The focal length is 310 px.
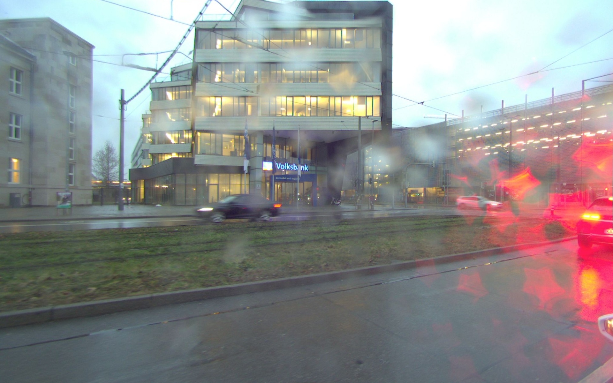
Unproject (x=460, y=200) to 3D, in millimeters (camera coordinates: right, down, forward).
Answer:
(17585, 757, 36451)

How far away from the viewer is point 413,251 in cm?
729

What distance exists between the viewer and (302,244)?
8.25m

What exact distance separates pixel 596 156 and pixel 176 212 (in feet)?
89.8

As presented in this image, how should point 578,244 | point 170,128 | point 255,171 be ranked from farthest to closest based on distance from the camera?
point 170,128, point 255,171, point 578,244

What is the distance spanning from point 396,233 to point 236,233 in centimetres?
540

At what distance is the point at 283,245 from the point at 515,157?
86.0 meters

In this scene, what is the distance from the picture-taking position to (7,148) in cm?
2494

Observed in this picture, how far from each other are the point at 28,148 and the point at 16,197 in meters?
4.54

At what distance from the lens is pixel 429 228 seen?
40.5ft

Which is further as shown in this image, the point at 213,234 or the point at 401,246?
the point at 213,234

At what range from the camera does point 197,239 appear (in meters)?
9.19

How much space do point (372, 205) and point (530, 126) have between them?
63.5 meters

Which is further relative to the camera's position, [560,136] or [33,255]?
[560,136]

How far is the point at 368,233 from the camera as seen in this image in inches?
425

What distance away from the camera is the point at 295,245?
8.25m

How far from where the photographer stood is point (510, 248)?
859cm

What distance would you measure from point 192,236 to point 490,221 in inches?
560

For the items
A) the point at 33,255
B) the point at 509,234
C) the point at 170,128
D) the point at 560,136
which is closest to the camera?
the point at 33,255

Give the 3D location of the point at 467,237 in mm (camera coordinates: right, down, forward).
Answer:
(4985, 1323, 9893)

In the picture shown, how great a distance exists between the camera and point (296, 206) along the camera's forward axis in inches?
1066

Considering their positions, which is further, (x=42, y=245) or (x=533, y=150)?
(x=533, y=150)

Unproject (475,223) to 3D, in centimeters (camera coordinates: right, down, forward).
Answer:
(790, 135, 1486)
